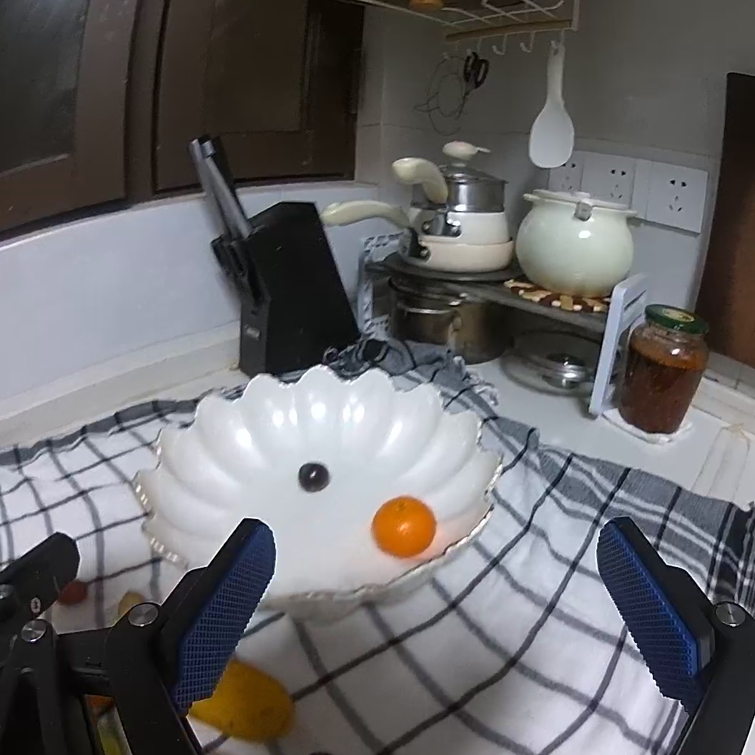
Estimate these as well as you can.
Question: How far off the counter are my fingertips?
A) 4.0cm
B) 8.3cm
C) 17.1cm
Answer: C) 17.1cm

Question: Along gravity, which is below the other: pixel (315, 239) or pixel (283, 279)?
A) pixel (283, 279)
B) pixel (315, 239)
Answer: A) pixel (283, 279)

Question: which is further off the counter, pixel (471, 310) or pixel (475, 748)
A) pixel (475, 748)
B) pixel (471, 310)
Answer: B) pixel (471, 310)

